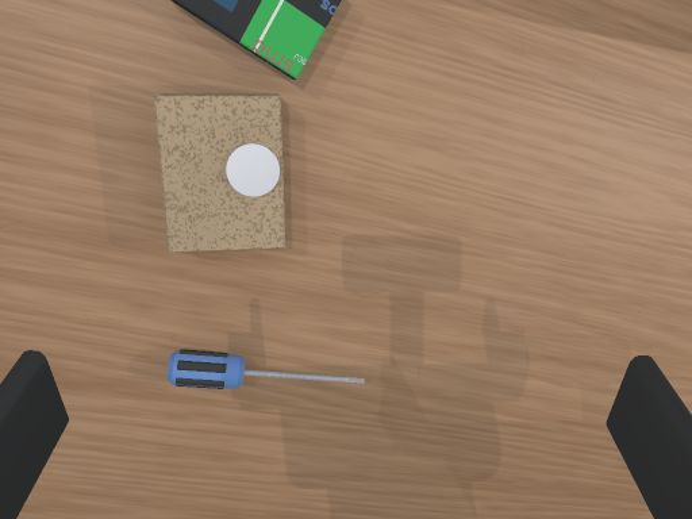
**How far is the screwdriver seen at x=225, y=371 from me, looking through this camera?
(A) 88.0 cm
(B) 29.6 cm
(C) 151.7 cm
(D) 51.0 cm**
(B) 29.6 cm

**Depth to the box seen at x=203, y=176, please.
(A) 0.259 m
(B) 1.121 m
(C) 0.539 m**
(A) 0.259 m

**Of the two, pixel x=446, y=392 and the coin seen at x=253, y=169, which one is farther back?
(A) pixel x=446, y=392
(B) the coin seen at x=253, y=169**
(A) pixel x=446, y=392

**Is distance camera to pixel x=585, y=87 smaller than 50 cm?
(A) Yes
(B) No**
(A) Yes

